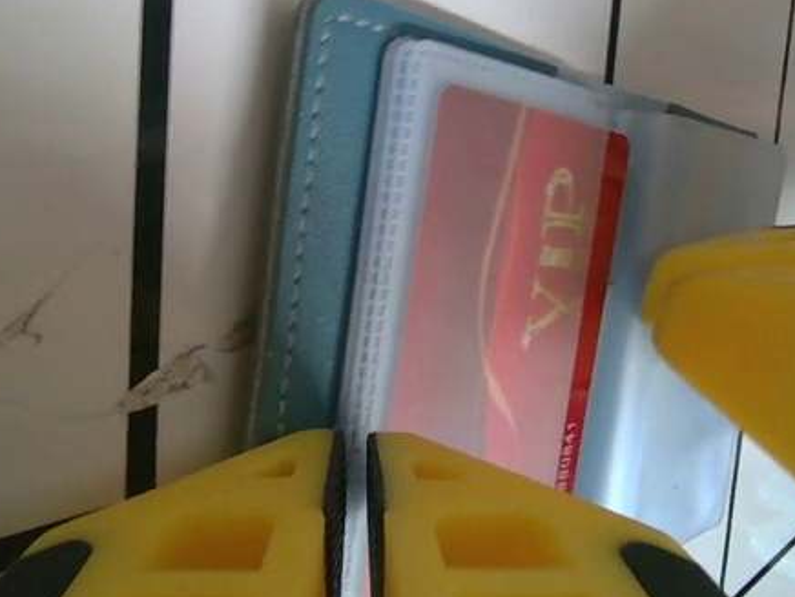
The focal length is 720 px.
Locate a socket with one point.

Not in this picture.

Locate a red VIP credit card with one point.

(505, 254)

